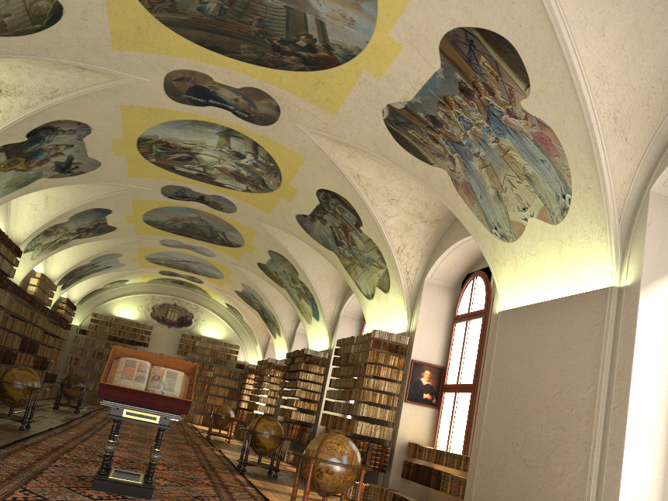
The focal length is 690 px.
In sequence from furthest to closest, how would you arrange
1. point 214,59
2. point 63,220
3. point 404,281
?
point 63,220 > point 404,281 > point 214,59

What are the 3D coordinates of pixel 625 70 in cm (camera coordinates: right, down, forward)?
(354, -219, 844)

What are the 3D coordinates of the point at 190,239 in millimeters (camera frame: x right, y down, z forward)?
(-5813, -434, 27674)

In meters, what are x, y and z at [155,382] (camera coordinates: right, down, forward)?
(-2.48, 1.83, 9.45)

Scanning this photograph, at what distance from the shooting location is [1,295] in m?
20.5

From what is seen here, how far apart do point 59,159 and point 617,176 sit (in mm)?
13594

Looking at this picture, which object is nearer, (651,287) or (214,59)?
(651,287)

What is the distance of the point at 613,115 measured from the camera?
875 cm

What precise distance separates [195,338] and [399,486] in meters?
25.6

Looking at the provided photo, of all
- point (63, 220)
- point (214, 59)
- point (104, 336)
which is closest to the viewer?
point (214, 59)

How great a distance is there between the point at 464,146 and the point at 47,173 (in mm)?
11676

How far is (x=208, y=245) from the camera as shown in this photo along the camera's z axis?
27.8m

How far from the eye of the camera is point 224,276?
1293 inches

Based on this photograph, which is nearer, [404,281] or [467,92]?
[467,92]

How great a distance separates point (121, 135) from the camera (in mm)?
16671

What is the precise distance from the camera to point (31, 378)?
15.5m

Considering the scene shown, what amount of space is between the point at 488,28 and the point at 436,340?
885cm

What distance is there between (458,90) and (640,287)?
3.90 metres

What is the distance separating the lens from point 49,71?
44.0 ft

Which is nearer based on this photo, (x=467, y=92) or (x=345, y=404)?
(x=467, y=92)

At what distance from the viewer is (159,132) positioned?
54.1 feet

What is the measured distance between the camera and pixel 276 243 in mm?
23074

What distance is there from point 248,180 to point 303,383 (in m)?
7.90
